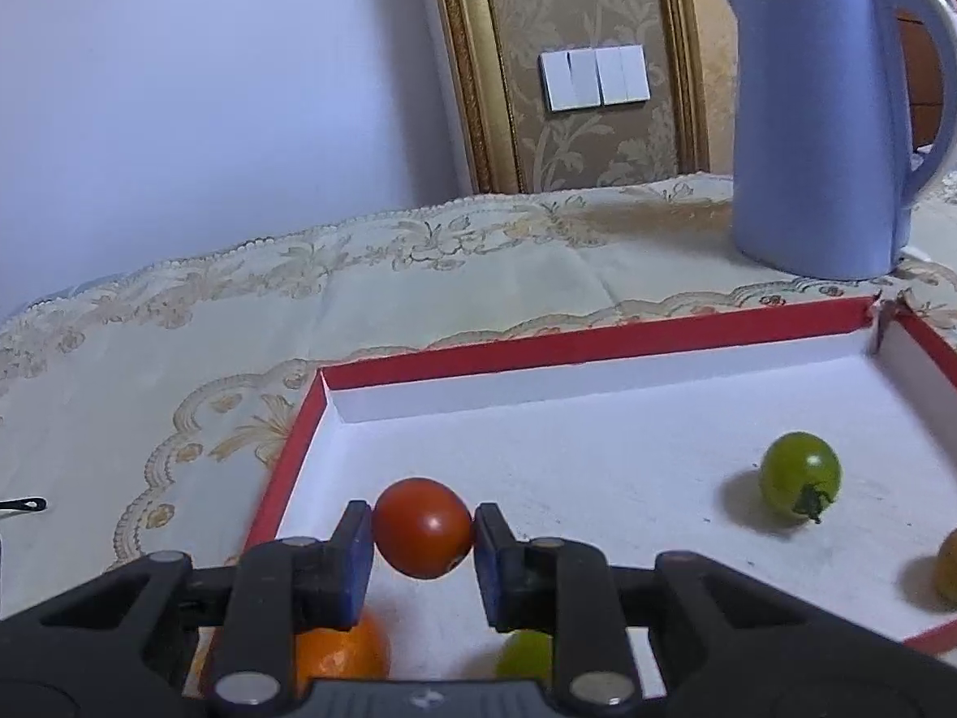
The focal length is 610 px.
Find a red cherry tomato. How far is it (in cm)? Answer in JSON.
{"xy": [423, 529], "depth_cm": 13.9}
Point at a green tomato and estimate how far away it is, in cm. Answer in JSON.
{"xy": [801, 468], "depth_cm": 19.3}
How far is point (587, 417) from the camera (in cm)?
28.9
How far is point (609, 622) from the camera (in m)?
0.074
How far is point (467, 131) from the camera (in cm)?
83.6
